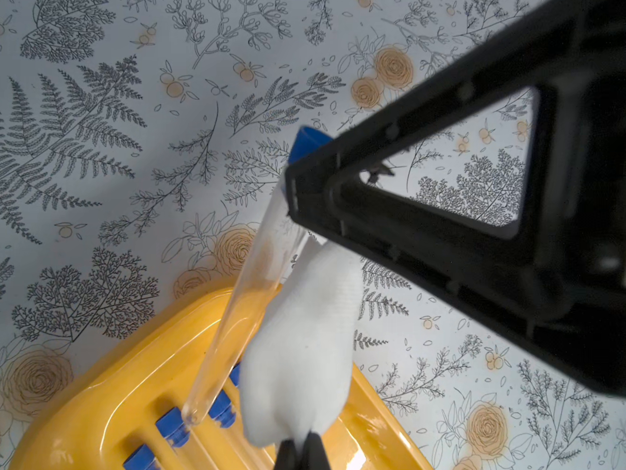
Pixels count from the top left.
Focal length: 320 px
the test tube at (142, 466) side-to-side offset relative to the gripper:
9.1 cm to the left
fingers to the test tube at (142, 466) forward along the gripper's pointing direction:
5.5 cm
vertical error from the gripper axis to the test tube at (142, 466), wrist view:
9.5 cm down
